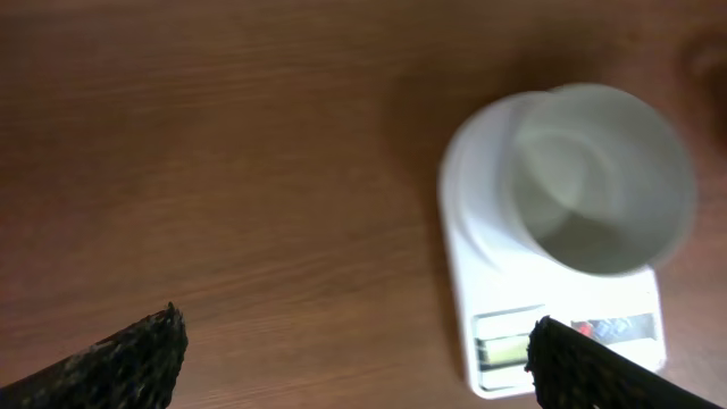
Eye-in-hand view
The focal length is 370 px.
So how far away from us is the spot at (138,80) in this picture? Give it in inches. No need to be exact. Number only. 12
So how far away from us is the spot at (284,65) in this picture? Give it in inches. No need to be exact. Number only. 12
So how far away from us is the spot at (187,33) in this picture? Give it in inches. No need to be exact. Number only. 12
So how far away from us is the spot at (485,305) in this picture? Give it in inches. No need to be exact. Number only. 11
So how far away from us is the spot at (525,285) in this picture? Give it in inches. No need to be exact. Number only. 11
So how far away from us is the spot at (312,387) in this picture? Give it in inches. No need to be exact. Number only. 11
